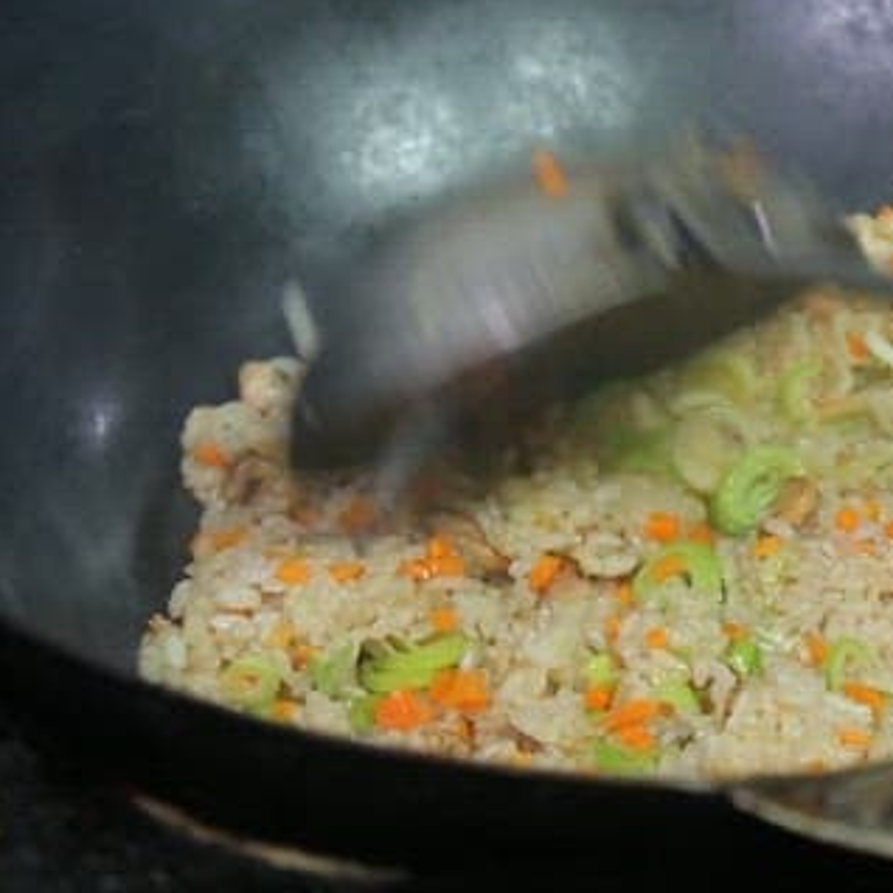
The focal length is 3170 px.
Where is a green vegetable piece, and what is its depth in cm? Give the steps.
Pixel: (408, 664)
Opposite edges: (360, 678), (464, 647)
Span in the image = √((464 − 360)² + (678 − 647)²) = 109 px
True span ≈ 2.1 cm
Depth = focal length × true span ÷ span in the image = 3170 × 2.1 ÷ 109 = 61.1 cm
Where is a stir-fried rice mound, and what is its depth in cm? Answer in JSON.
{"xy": [739, 543], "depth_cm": 64.0}
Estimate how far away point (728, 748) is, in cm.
59.2
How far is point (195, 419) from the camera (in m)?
0.662
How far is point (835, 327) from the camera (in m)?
0.677
